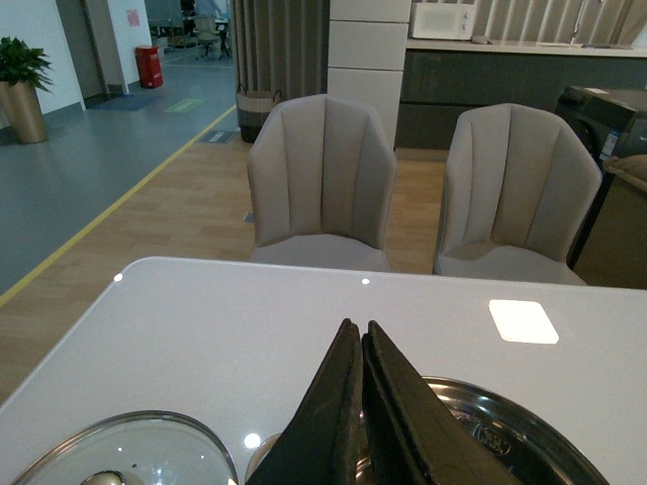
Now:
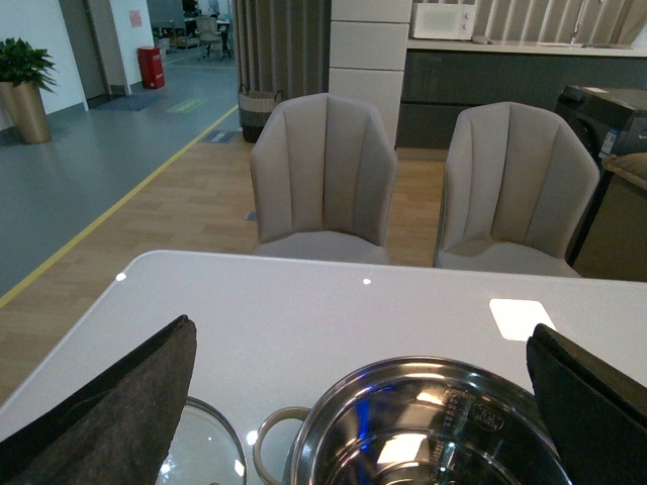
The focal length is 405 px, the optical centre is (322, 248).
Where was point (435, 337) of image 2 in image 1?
[436, 349]
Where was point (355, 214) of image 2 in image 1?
[354, 217]
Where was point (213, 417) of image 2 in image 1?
[204, 435]
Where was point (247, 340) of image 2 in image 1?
[242, 351]
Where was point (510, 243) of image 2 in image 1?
[510, 246]
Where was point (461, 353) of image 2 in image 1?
[463, 365]
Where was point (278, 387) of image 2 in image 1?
[274, 402]
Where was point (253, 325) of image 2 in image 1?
[248, 336]
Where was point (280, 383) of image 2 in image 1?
[276, 398]
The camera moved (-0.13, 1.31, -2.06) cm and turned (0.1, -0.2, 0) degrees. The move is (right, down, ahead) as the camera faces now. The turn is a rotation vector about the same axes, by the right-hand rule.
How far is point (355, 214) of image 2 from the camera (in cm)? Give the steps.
Same point in image 1: (354, 217)
Lens distortion: small
With the camera's turn undone = (354, 217) rotated by (-0.1, 0.2, 0) degrees = (355, 218)
Disparity in y = 218 - 214 = 4 px, too small to triangulate
Estimated depth ≈ 144.8 cm
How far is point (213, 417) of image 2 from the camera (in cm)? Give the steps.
Same point in image 1: (204, 435)
Lens distortion: small
With the camera's turn undone = (204, 435) rotated by (-0.1, 0.2, 0) degrees = (205, 436)
Disparity in y = 436 - 417 = 19 px
Pixels from centre = 436 - 248 = 188 px
Depth = (focal length × move down - pixels from centre × move ahead) / disparity = (405 × 1.31 - 188 × (-2.06)) / 19 = (530.55 - (-387.28)) / 19 = 917.83 / 19 = 48.3 cm
